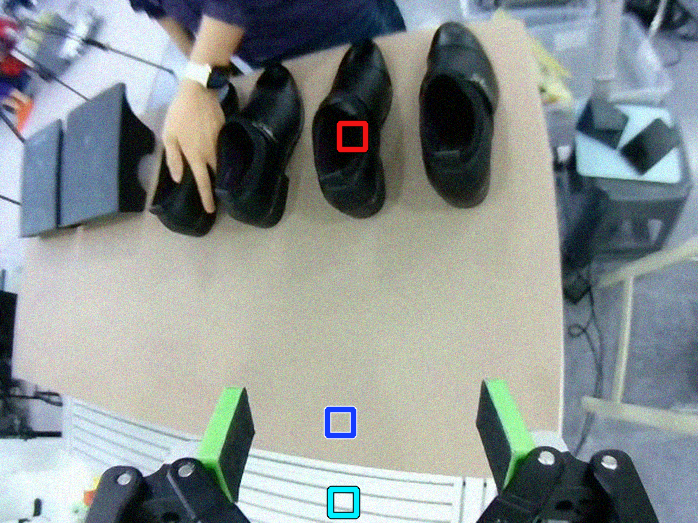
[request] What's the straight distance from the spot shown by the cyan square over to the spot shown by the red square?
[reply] about 531 mm
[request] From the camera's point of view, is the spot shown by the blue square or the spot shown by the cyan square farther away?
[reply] the spot shown by the cyan square
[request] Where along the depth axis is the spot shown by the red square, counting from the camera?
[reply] about 507 mm
